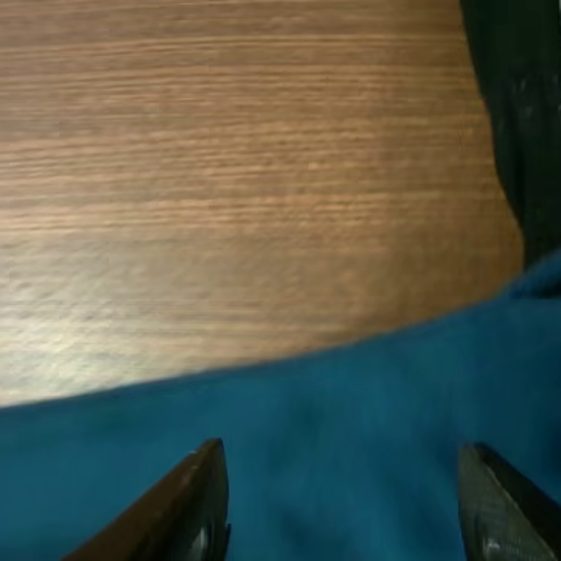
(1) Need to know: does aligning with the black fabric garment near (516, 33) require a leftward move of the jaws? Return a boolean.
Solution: False
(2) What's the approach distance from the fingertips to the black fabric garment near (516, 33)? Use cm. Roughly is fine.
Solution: Something like 9 centimetres.
